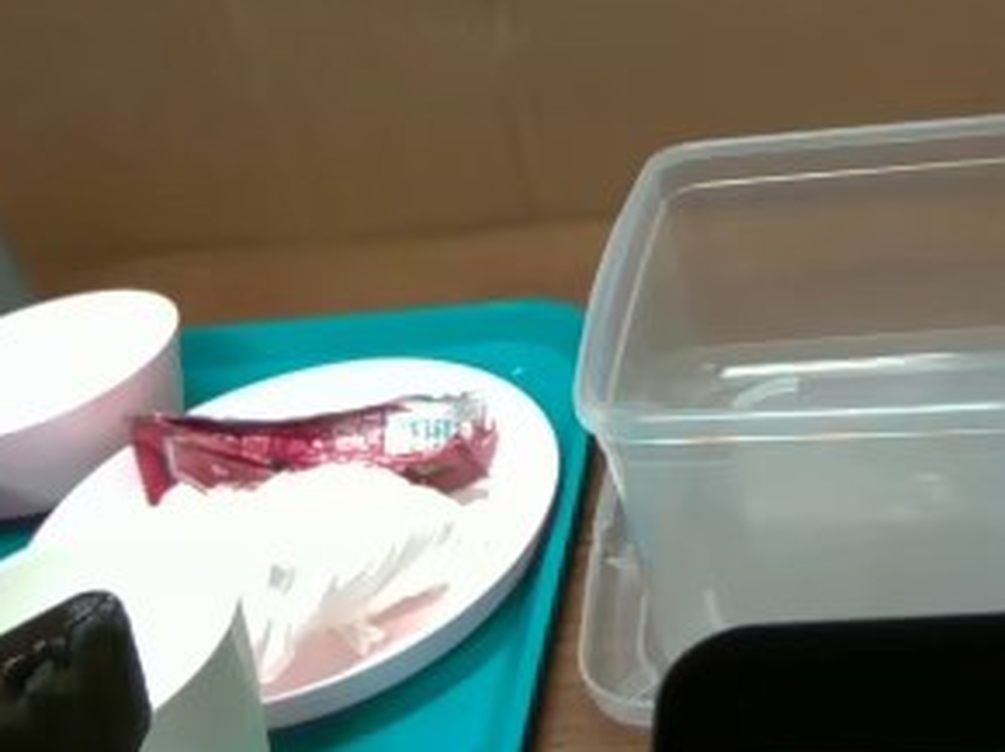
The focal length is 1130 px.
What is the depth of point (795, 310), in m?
0.45
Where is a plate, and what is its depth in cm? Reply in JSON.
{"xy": [330, 680], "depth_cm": 32.2}
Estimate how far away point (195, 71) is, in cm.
63.0
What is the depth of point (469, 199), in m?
0.65
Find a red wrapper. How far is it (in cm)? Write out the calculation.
Pixel: (424, 438)
Endpoints: (137, 457), (494, 440)
Size in pixels = sqrt((494 - 137)^2 + (457 - 440)^2) = 357 px
Real size: about 13.5 cm
Distance = focal length * real size / size in pixels = 1130 * 13.5 / 357 = 42.7 cm
